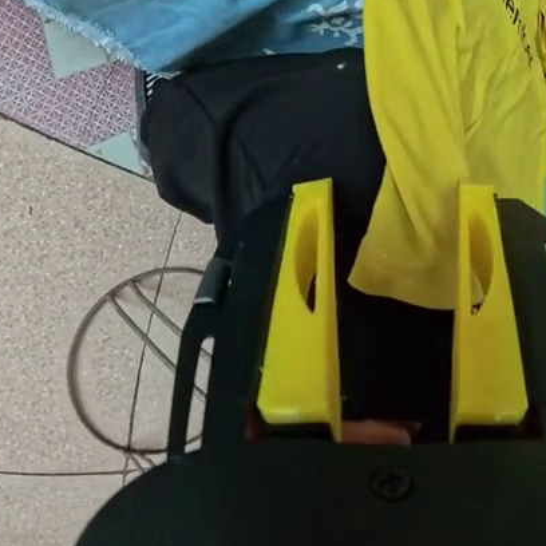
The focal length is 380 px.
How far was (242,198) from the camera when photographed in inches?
10.85

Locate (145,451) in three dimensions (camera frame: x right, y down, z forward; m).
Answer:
(-0.310, 0.408, 0.829)

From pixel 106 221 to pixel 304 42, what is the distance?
1.709 feet

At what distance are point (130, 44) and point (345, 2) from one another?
9.47 inches

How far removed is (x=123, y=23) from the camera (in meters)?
0.291

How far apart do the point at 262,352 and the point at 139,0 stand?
0.295 metres

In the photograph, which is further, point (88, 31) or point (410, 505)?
point (88, 31)

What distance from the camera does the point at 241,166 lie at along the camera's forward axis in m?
0.267

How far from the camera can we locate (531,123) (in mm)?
482

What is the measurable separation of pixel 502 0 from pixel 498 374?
496mm

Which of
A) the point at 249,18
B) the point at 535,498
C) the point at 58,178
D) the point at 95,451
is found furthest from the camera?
the point at 95,451

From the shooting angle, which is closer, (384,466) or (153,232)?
(384,466)

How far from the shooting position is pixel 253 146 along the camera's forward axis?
0.253 metres

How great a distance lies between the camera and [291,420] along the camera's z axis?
0.071m

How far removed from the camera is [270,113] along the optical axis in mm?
240

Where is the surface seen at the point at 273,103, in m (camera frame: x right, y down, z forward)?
(-0.004, -0.112, 0.240)

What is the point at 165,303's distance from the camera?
30.56 inches

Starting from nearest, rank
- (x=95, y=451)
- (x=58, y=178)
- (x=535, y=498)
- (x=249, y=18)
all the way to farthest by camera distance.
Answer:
(x=535, y=498) < (x=249, y=18) < (x=58, y=178) < (x=95, y=451)

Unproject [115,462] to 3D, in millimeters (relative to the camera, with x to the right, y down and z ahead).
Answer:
(-368, 420, 785)

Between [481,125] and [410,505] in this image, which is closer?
[410,505]

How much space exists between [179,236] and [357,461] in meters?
0.736

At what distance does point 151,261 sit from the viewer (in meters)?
0.734

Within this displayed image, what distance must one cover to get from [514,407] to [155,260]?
73.4cm
